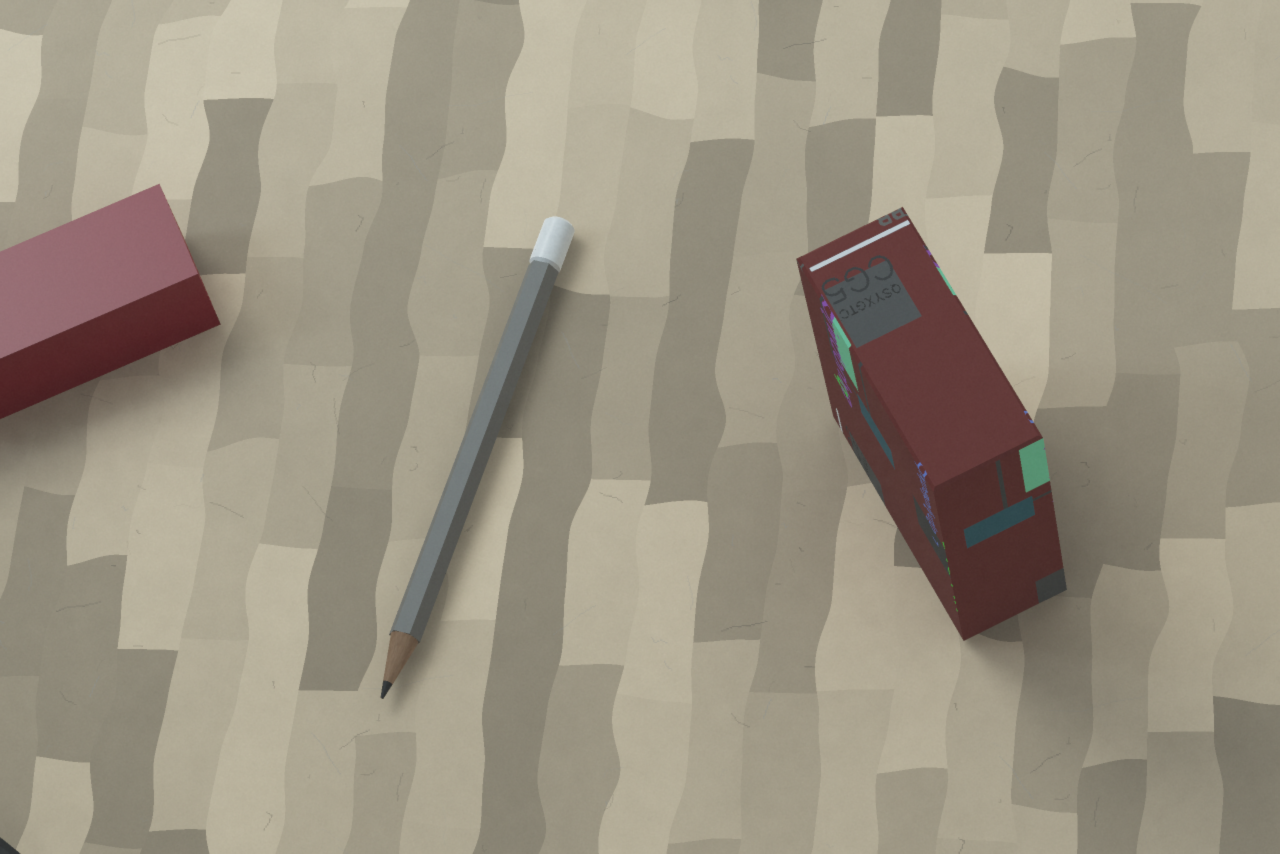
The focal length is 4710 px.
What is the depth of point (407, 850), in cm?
114.8
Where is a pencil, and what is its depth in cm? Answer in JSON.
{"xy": [477, 445], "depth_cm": 119.1}
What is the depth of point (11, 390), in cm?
121.6
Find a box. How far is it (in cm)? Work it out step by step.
Position in the image: (934, 423)
Endpoints: (830, 242), (1039, 602)
Size in the image = √((1039 - 830)² + (602 - 242)²) = 416 px
Real size ≈ 10.6 cm
Depth = focal length × real size / size in the image = 4710 × 10.6 / 416 = 120.0 cm
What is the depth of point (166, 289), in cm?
120.6
